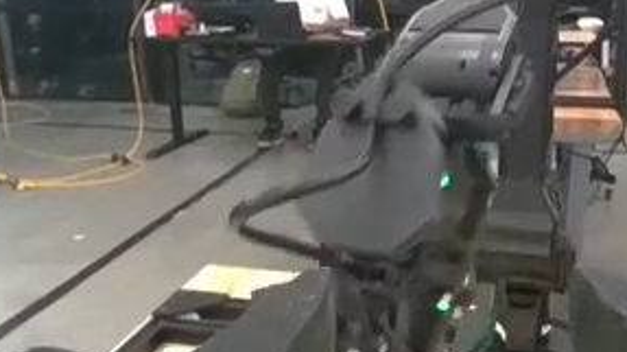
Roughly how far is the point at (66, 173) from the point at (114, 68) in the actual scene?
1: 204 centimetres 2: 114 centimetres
2
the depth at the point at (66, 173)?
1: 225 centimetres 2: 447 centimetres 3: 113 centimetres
2
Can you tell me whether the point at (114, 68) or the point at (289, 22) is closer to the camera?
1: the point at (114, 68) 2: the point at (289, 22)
2
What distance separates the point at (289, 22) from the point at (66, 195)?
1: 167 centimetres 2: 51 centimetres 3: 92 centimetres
1
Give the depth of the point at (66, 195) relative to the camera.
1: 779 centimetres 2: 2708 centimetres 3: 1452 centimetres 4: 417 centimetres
4
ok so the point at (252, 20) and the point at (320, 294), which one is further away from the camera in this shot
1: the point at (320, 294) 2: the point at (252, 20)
2
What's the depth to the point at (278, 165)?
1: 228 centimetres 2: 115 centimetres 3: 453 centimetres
3
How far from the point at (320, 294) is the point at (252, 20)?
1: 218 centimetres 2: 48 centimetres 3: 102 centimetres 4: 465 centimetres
4
